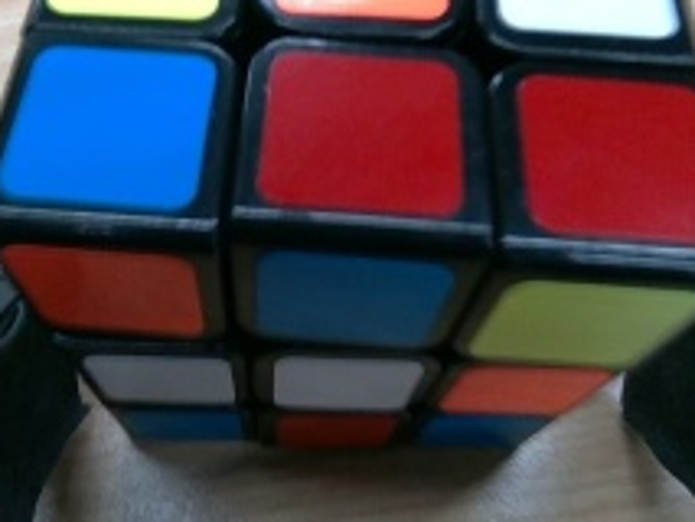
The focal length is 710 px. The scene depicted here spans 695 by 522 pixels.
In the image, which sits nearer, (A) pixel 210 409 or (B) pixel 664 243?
(B) pixel 664 243

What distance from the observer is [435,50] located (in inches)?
2.14

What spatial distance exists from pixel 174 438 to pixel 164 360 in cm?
3.7

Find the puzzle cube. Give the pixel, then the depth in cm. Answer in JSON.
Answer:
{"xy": [357, 168], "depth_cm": 4.8}

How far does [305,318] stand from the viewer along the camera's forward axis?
0.180 feet

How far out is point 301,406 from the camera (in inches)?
2.89

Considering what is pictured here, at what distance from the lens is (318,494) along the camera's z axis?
3.77 inches

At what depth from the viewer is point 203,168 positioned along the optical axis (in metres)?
0.047

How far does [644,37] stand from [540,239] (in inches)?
0.76

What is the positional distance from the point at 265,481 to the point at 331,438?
0.037ft

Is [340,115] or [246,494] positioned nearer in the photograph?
[340,115]

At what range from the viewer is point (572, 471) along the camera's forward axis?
0.330ft

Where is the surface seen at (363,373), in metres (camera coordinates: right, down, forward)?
(0.001, 0.010, 0.065)

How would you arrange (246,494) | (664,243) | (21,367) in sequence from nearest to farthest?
(664,243), (21,367), (246,494)

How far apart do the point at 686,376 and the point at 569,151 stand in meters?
0.044

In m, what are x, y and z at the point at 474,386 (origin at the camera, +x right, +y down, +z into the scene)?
(0.012, 0.012, 0.067)

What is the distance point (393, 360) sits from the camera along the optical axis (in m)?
0.062

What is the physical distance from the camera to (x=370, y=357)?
0.062 meters
